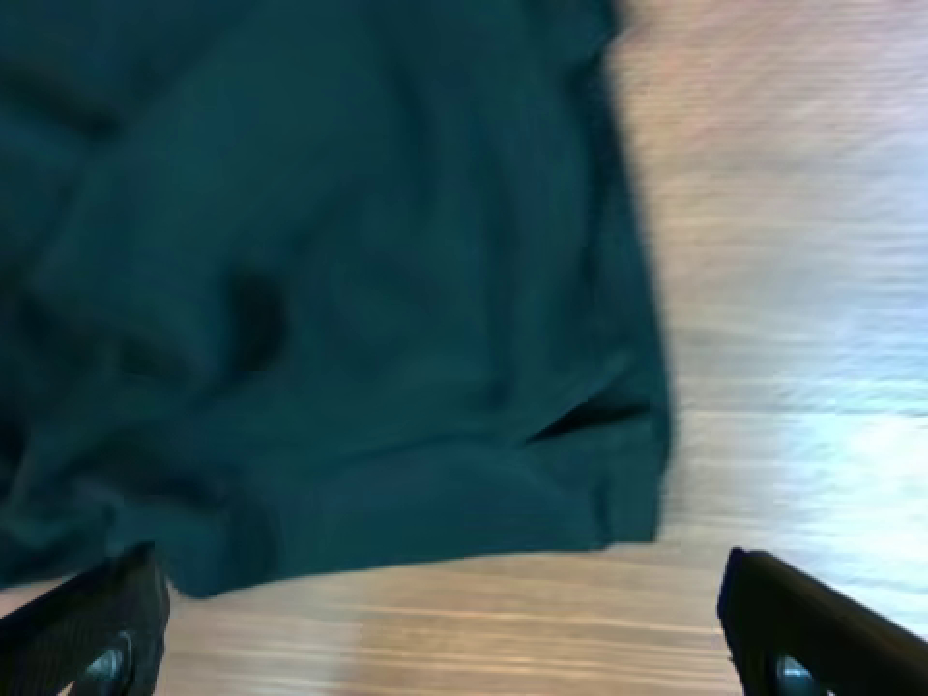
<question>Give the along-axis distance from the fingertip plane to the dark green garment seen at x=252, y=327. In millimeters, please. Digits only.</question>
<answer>122</answer>
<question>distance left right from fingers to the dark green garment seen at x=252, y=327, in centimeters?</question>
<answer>left: 7.0</answer>
